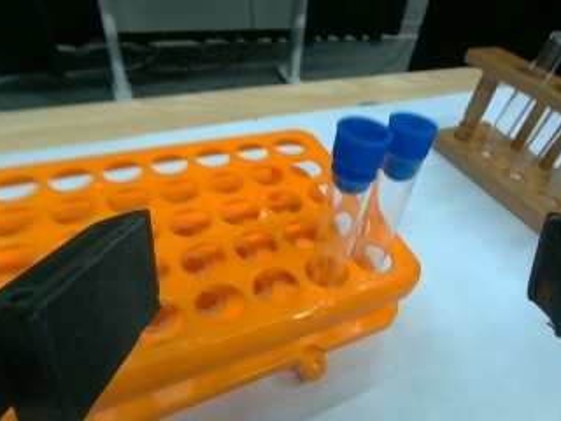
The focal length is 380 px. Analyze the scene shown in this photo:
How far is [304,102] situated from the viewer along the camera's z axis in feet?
1.344

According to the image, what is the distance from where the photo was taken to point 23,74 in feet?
5.326

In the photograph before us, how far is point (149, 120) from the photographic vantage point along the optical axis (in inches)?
13.99

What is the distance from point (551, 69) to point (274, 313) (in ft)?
0.812

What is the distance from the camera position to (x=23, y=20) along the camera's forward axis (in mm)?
1297

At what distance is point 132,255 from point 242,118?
1.021 ft

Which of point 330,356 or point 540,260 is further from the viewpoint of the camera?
point 330,356

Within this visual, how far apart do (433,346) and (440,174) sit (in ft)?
0.517

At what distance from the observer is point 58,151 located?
0.280 m

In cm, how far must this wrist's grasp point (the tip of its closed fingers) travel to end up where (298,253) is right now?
5.1

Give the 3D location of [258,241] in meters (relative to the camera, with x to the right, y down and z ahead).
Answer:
(-0.009, 0.013, 0.168)

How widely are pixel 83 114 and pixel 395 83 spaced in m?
0.352

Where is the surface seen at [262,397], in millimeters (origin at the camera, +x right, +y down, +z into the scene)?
(-8, 81, 164)

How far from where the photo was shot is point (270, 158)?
0.212 metres

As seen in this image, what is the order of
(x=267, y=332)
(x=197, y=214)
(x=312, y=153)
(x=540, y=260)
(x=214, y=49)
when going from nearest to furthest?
1. (x=540, y=260)
2. (x=267, y=332)
3. (x=197, y=214)
4. (x=312, y=153)
5. (x=214, y=49)

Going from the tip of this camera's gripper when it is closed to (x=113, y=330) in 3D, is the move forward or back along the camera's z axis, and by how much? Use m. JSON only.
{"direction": "back", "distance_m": 0.040}

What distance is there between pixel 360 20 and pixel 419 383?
8.020 feet

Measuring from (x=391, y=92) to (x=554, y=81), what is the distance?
0.724ft

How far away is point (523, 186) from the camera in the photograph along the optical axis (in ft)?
0.892

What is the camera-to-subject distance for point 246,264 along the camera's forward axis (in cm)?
15.6

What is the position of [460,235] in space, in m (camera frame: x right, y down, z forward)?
(0.121, 0.017, 0.249)

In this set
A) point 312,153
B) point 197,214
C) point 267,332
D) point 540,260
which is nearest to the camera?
point 540,260

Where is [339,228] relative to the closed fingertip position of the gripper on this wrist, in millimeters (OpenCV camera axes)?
(3, -1, 19)

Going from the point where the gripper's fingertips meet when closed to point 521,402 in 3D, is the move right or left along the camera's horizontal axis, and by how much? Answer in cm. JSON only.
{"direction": "right", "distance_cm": 9.5}

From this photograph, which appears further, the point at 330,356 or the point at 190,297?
the point at 330,356

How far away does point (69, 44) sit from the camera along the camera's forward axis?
6.026ft

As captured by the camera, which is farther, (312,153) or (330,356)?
(312,153)
